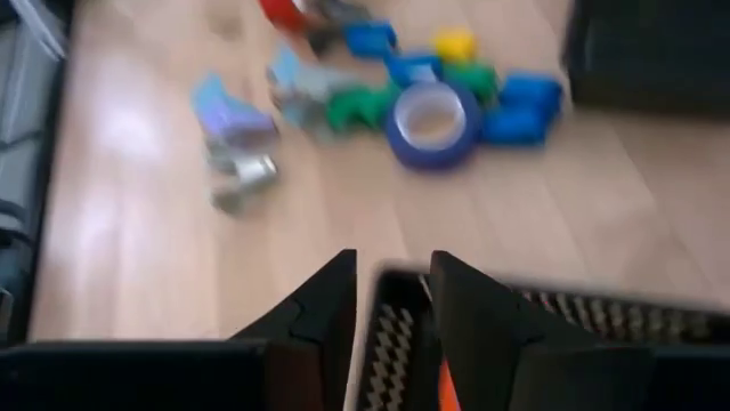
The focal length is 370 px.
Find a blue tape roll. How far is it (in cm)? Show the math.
Position in the image: (427, 97)
Edge pixels: (386, 126), (480, 126)
Span in the image = 480 − 386 = 94 px
Real span ≈ 5.9 cm
Distance from the camera = focal length × real span ÷ span in the image = 370 × 5.9 ÷ 94 = 23.2 cm
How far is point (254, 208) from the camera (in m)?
0.279
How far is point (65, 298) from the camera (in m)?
0.307
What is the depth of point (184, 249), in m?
0.286
